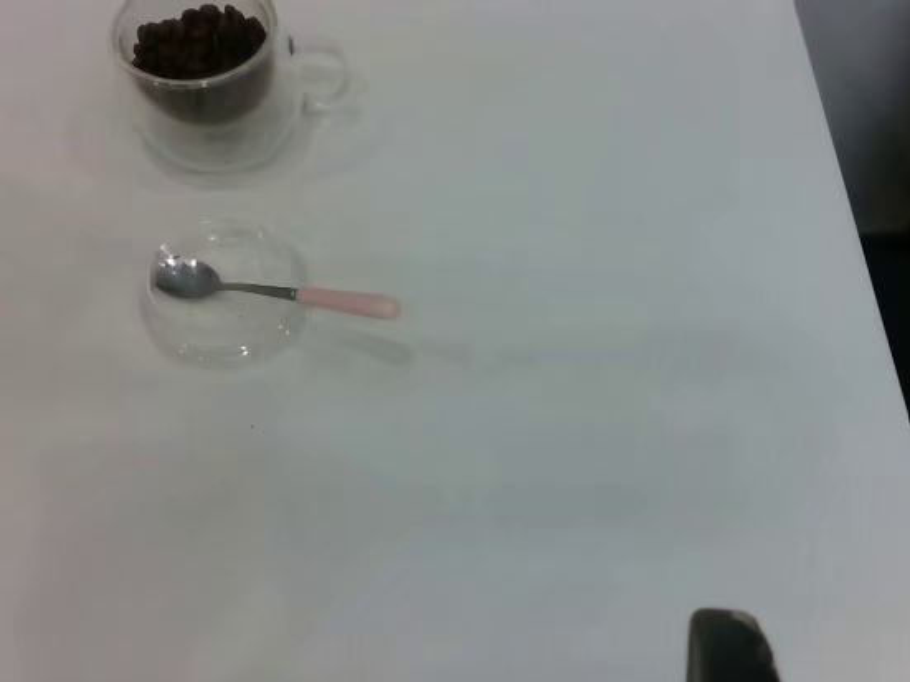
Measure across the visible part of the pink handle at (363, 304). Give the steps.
Physical size ~ 5.7 cm
Edges: (297, 297), (399, 309)
Apparent size = sqrt((399 - 297)**2 + (309 - 297)**2) = 103 px
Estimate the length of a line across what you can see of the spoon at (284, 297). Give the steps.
Physical size ~ 12.2 cm
Edges: (155, 268), (377, 318)
Apparent size = sqrt((377 - 155)**2 + (318 - 268)**2) = 228 px
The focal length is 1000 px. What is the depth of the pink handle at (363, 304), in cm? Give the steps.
Distance from the camera = focal length * physical size / apparent size = 1000 * 5.7 / 103 = 55.3 cm
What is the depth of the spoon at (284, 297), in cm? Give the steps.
Distance from the camera = focal length * physical size / apparent size = 1000 * 12.2 / 228 = 53.5 cm
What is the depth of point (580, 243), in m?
0.560
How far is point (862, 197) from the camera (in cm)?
102.4
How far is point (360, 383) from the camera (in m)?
0.513
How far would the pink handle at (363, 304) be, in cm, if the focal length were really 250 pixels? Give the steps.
Distance from the camera = focal length * physical size / apparent size = 250 * 5.7 / 103 = 13.8 cm
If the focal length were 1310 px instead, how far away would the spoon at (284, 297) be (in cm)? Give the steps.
Distance from the camera = focal length * physical size / apparent size = 1310 * 12.2 / 228 = 70.1 cm
